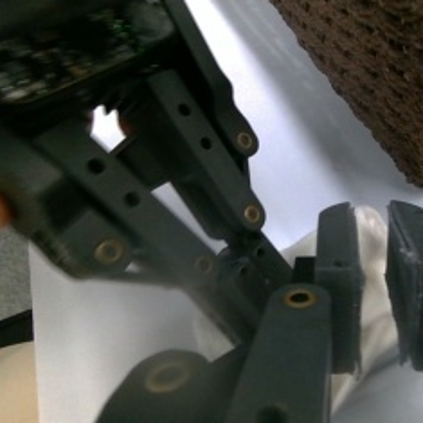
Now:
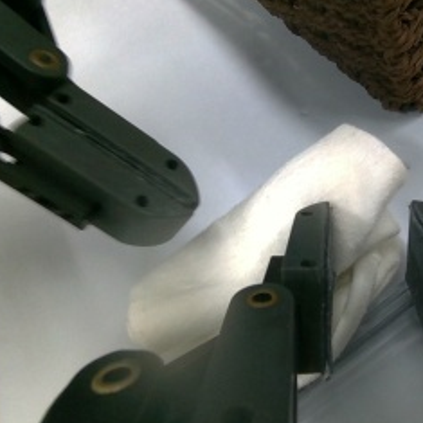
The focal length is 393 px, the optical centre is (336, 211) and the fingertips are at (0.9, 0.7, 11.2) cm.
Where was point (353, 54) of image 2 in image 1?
[391, 135]
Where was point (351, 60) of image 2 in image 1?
[388, 138]
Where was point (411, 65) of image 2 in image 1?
out of view
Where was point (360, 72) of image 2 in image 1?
[393, 148]
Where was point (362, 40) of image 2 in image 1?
[402, 129]
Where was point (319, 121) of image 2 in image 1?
[349, 178]
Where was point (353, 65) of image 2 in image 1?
[388, 142]
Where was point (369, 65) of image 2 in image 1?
[403, 147]
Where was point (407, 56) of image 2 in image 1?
out of view
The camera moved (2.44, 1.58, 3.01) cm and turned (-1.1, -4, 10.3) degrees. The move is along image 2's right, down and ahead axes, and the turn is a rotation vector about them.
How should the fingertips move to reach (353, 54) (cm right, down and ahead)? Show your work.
In image 1: (391, 135)
Lens distortion: small
With the camera's turn undone = (391, 135) rotated by (1.1, 4, -10.3) degrees = (404, 115)
Shift in y = 115 - 54 = 61 px
Pixels from centre = 115 - 211 = -96 px
Depth = (focal length · move down - pixels from centre · move ahead) / shift = (393 · 1.58 - (-96) · 3.01) / 61 = (620.94 - (-288.96)) / 61 = 909.9 / 61 = 14.9 cm
Right of the camera = (x - centre x) · depth / focal length = (353 - 336) · 14.9 / 393 = 0.6 cm
Down from the camera = (y - centre y) · depth / focal length = (54 - 211) · 14.9 / 393 = -6.0 cm
Offset = (right, down, depth) - fingertips = (0.6, -6.0, 14.9) - (0.9, 0.7, 11.2) = (-0.3, -6.7, 3.7) cm
If I closed now, would that point be between the fingertips? no
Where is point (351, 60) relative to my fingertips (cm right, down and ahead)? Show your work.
In image 1: (388, 138)
Lens distortion: small
With the camera's turn undone = (388, 138) rotated by (1.1, 4, -10.3) degrees = (401, 119)
Shift in y = 119 - 60 = 59 px
Pixels from centre = 119 - 211 = -92 px
Depth = (focal length · move down - pixels from centre · move ahead) / shift = (393 · 1.58 - (-92) · 3.01) / 59 = (620.94 - (-276.92)) / 59 = 897.86 / 59 = 15.2 cm
Right of the camera = (x - centre x) · depth / focal length = (351 - 336) · 15.2 / 393 = 0.6 cm
Down from the camera = (y - centre y) · depth / focal length = (60 - 211) · 15.2 / 393 = -5.8 cm
Offset = (right, down, depth) - fingertips = (0.6, -5.8, 15.2) - (0.9, 0.7, 11.2) = (-0.3, -6.5, 4.0) cm
If I closed now, would that point be between the fingertips? no
